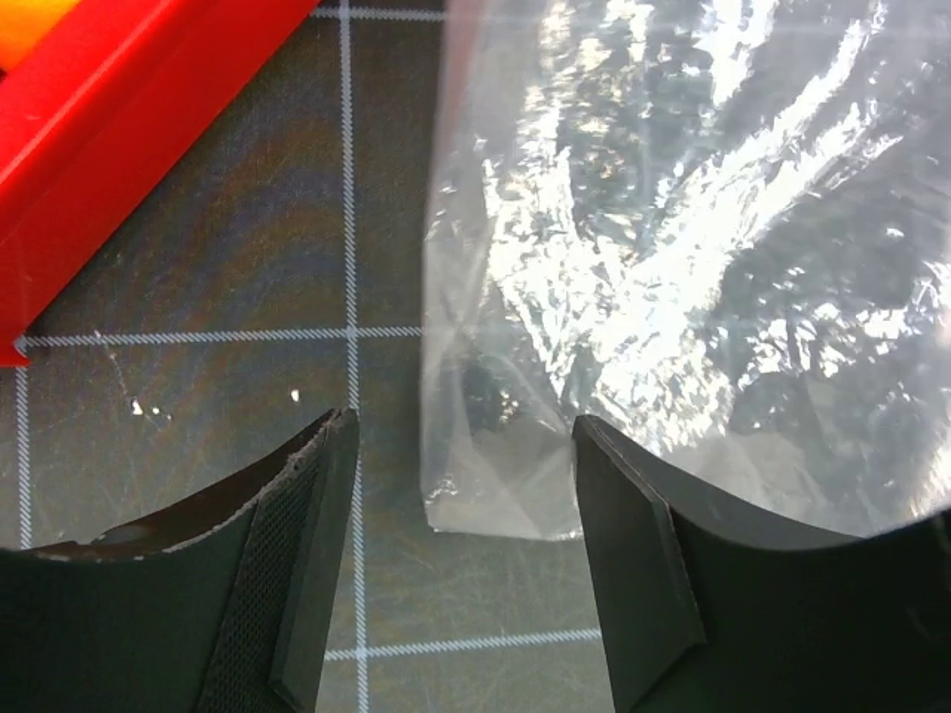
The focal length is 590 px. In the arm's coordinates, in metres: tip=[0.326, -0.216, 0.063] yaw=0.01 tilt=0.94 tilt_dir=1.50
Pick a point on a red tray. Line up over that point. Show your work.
Red tray: at (113, 95)
Going straight down, the gripper lands at: (449, 421)
Gap right in the image ≈ -0.073 m
Gap up in the image ≈ 0.070 m
Image right, in the arm's axes = (cos(yaw), sin(yaw)) = (cos(0.01), sin(0.01)) = (1.000, 0.010)
Image up, in the arm's axes = (-sin(yaw), cos(yaw)) = (-0.010, 1.000)
Move = gap right × image right + gap up × image up = -0.073 × (1.000, 0.010) + 0.070 × (-0.010, 1.000) = (-0.074, 0.069) m
New position = tip + move = (0.326, -0.216) + (-0.074, 0.069) = (0.252, -0.147) m
Length of the move = √((-0.074)² + 0.069²) = 0.101 m
Lined up already (within 0.02 m)? 0.101 ≥ 0.02, so no
